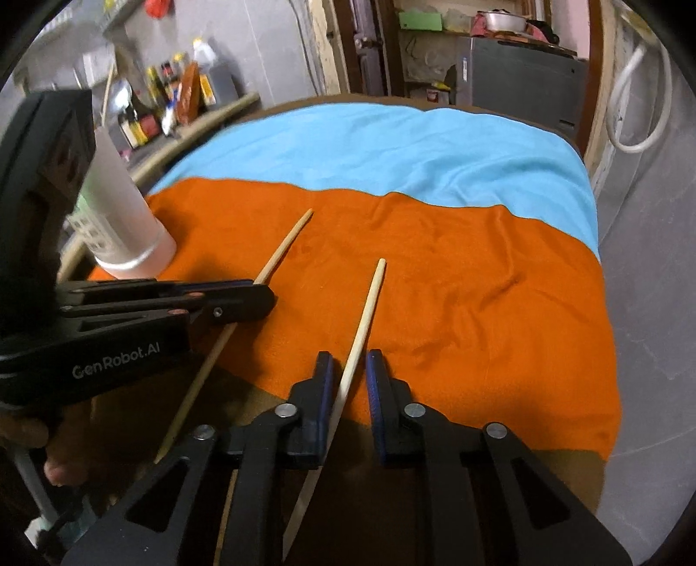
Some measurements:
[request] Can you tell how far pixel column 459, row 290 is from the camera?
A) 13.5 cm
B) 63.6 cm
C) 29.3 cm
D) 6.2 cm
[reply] A
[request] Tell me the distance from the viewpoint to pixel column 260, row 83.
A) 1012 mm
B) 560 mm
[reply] B
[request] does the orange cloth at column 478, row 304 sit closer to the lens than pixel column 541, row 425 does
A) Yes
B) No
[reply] B
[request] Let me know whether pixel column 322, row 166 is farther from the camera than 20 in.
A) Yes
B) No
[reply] B
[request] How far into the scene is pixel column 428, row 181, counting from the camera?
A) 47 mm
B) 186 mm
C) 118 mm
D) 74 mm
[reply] B
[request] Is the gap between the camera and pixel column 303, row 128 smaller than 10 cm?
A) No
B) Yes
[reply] A
